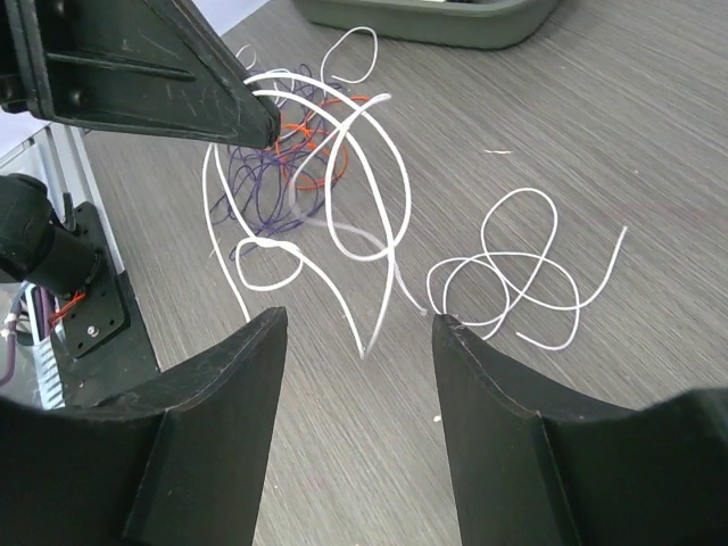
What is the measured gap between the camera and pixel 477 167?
0.403 meters

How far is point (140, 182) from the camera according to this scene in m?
0.536

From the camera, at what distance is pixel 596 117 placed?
1.267 ft

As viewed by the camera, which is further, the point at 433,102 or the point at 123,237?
the point at 123,237

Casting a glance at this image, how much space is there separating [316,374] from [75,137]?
522 mm

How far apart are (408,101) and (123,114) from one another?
0.336 m

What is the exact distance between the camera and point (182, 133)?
17.8 centimetres

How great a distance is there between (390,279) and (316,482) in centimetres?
16.8

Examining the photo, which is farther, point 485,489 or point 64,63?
point 64,63

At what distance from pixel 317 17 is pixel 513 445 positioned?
0.582 m

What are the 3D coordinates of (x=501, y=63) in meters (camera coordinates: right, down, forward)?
(0.136, -0.210, 0.443)

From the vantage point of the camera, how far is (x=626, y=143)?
0.368 m

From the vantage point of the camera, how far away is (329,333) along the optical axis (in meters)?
0.379

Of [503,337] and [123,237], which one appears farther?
[123,237]

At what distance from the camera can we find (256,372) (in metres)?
0.112

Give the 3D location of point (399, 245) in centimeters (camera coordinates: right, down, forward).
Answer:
(3.0, -2.4, 39.1)

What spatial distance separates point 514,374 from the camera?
91mm

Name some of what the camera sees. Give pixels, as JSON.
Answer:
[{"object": "lifted white strand", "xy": [390, 248]}]
